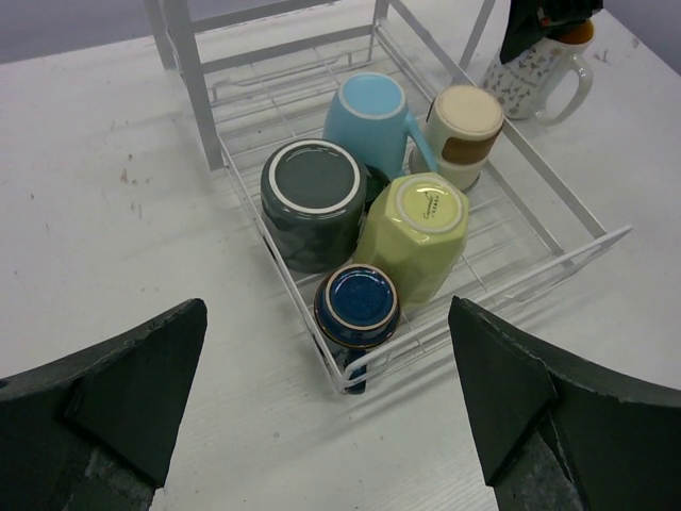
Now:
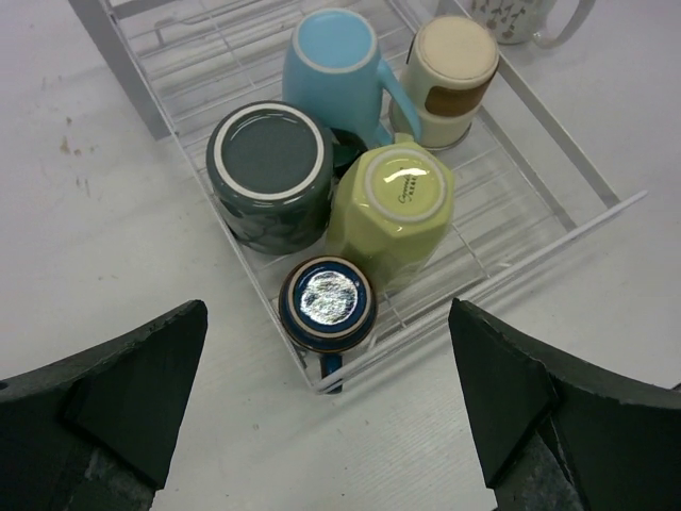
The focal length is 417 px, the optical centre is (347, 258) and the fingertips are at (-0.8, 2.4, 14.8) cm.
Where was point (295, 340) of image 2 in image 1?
[326, 334]
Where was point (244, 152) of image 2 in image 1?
[293, 175]
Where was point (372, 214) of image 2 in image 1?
[402, 225]
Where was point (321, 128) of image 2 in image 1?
[358, 161]
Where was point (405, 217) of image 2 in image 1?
[429, 229]
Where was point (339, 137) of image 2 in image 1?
[372, 172]
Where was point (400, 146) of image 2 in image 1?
[425, 175]
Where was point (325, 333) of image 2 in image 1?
[355, 326]
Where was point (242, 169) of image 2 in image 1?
[291, 188]
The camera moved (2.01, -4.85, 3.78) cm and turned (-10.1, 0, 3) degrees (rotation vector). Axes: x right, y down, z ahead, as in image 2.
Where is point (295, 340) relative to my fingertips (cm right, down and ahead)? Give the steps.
Match in image 1: (326, 334)
Lens distortion: small
With the camera's turn undone = (326, 334) rotated by (10.1, 0, -3) degrees = (328, 261)
Shift in y = 261 − 340 = -79 px
Pixels from centre = 261 − 258 = 3 px
Depth = (focal length × move down − pixels from centre × move ahead) ÷ shift = (417 × (-4.85) − 3 × 3.78) ÷ (-79) = (-2022.45 − 11.34) ÷ (-79) = -2033.79 ÷ (-79) = 25.7 cm
Right of the camera = (x − centre x) × depth ÷ focal length = (295 − 347) × 25.7 ÷ 417 = -3.2 cm
Down from the camera = (y − centre y) × depth ÷ focal length = (340 − 258) × 25.7 ÷ 417 = 5.1 cm
From the fingertips = (right, down, depth) − fingertips = (-3.2, 5.1, 25.7) − (-0.8, 2.4, 14.8) = (-2.4, 2.7, 10.9) cm
Between the fingers? no
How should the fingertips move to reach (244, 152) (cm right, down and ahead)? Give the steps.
Match in image 1: (293, 175)
Lens distortion: small
With the camera's turn undone = (293, 175) rotated by (10.1, 0, -3) degrees = (284, 98)
Shift in y = 98 − 152 = -54 px
Pixels from centre = 98 − 258 = -160 px
Depth = (focal length × move down − pixels from centre × move ahead) ÷ shift = (417 × (-4.85) − (-160) × 3.78) ÷ (-54) = (-2022.45 − (-604.8)) ÷ (-54) = -1417.65 ÷ (-54) = 26.3 cm
Right of the camera = (x − centre x) × depth ÷ focal length = (244 − 347) × 26.3 ÷ 417 = -6.5 cm
Down from the camera = (y − centre y) × depth ÷ focal length = (152 − 258) × 26.3 ÷ 417 = -6.7 cm
From the fingertips = (right, down, depth) − fingertips = (-6.5, -6.7, 26.3) − (-0.8, 2.4, 14.8) = (-5.7, -9.1, 11.5) cm
Between the fingers? no
